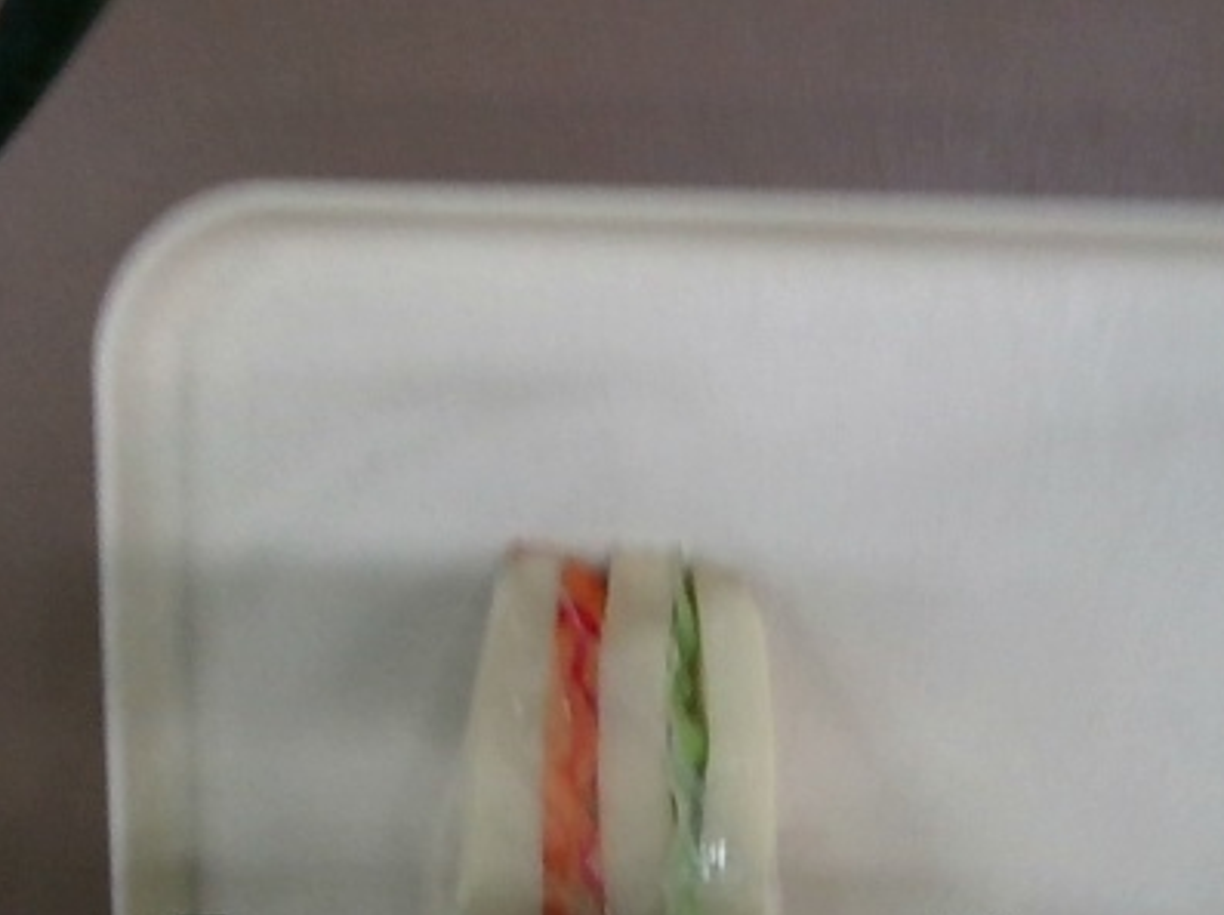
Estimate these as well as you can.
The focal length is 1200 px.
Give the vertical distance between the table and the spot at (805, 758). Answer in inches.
It's 0.0 inches up.
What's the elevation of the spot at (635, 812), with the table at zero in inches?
Its height is 1.5 inches.
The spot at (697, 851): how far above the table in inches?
Its height is 1.4 inches.
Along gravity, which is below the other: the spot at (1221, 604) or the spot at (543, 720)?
It's the spot at (1221, 604).
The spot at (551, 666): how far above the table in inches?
It's 1.0 inches up.
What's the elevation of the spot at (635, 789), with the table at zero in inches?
Its height is 1.4 inches.
